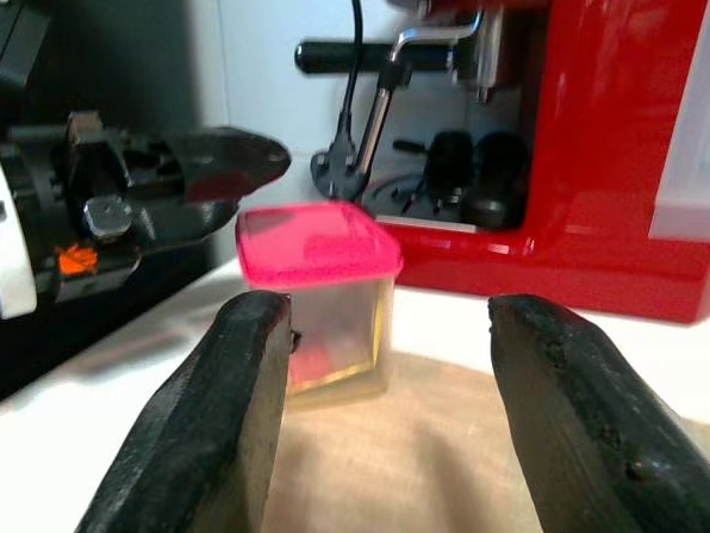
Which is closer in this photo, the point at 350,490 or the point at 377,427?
the point at 350,490

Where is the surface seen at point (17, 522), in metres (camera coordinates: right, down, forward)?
(-0.107, 0.081, 0.154)

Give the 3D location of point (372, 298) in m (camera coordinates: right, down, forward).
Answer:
(0.007, 0.013, 0.198)

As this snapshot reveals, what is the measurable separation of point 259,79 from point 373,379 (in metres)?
0.462

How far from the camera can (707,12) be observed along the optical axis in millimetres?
236

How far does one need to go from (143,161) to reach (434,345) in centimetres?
16.3

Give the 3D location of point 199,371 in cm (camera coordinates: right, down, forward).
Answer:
(-2.2, 1.5, 6.9)

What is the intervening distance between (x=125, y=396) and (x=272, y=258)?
0.094 metres

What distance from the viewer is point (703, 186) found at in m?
0.264

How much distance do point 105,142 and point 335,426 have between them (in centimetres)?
13.5

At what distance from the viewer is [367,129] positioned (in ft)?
1.085

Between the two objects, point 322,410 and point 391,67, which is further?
point 391,67

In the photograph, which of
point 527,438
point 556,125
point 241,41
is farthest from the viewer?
point 241,41

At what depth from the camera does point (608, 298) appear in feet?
0.970

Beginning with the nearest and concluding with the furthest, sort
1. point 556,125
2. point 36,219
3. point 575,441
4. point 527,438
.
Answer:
1. point 575,441
2. point 527,438
3. point 36,219
4. point 556,125

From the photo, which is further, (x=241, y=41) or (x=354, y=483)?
(x=241, y=41)

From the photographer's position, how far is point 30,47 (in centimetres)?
17.3

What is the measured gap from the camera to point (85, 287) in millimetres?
173

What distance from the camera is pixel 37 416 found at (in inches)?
7.90

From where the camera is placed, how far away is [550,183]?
28.4 centimetres

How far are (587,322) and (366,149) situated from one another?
272 mm

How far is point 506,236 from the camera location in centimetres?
30.7

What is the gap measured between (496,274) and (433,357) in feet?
0.307
